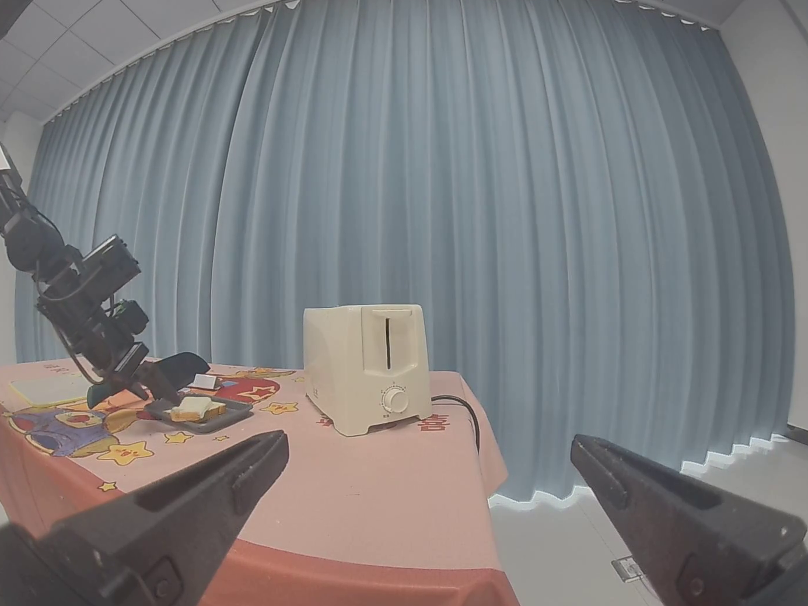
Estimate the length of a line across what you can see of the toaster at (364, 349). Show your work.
True size: about 15.4 cm
Opposite edges: (362, 305), (370, 427)
Apparent size = sqrt((370 - 362)^2 + (427 - 305)^2) = 122 px
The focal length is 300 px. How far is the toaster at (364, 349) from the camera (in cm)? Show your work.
Depth = focal length * true size / apparent size = 300 * 15.4 / 122 = 37.9 cm
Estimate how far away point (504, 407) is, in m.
1.219
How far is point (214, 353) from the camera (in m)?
1.227
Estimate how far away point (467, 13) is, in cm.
133.6
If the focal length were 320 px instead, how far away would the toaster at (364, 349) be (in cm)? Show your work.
Depth = focal length * true size / apparent size = 320 * 15.4 / 122 = 40.4 cm
